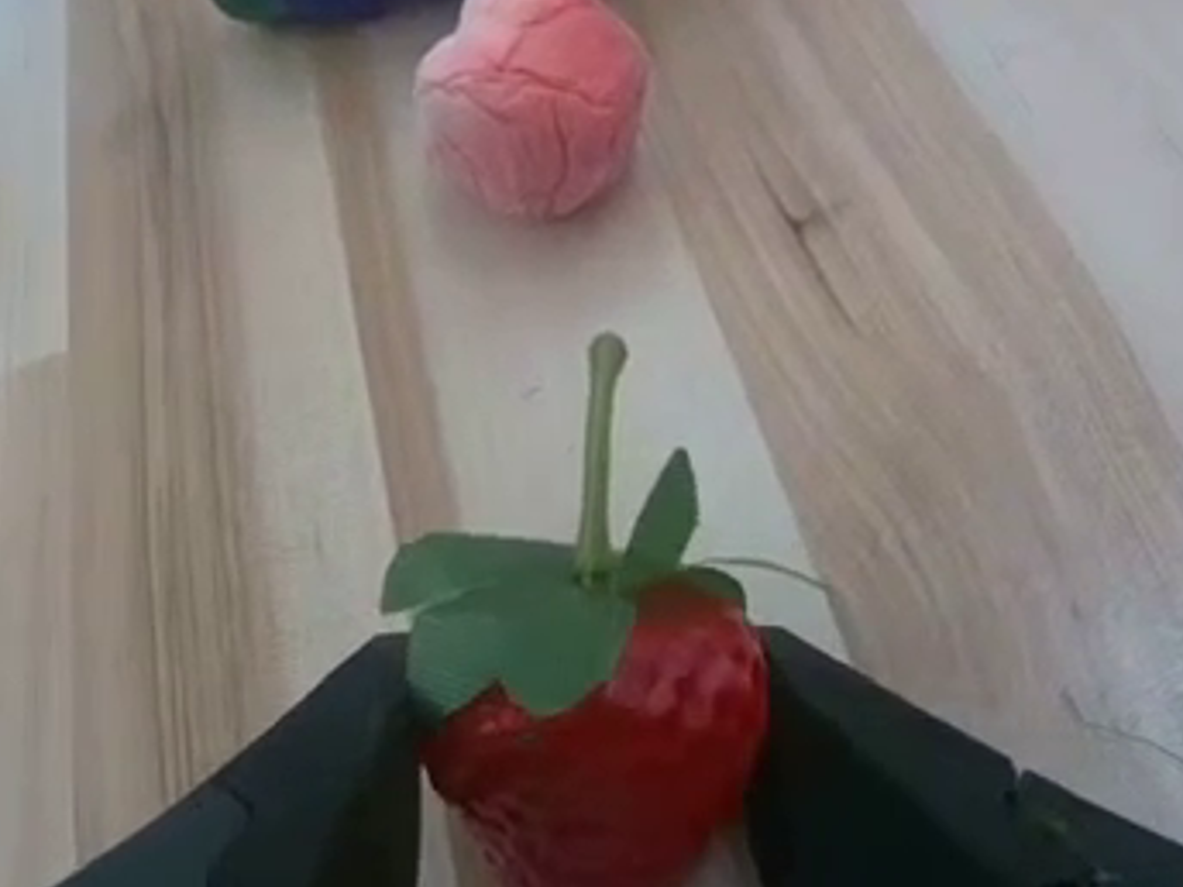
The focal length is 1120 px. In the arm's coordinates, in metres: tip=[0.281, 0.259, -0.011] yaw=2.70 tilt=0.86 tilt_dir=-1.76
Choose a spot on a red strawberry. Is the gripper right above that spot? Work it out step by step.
Red strawberry: pixel (596, 740)
Where the gripper would land: (581, 670)
Offset right in the image ≈ 0.004 m
Offset up in the image ≈ -0.011 m
Image right, in the arm's axes = (cos(yaw), sin(yaw)) = (cos(2.70), sin(2.70)) = (-0.904, 0.427)
Image up, in the arm's axes = (-sin(yaw), cos(yaw)) = (-0.427, -0.904)
Move = offset right × image right + offset up × image up = 0.004 × (-0.904, 0.427) + (-0.011) × (-0.427, -0.904) = (0.001, 0.012) m
Goal = tip + move = (0.281, 0.259) + (0.001, 0.012) = (0.282, 0.271) m
Distance to move = √(0.001² + 0.012²) = 0.012 m
Lined up (within 0.02 m)? 0.012 < 0.02, so yes
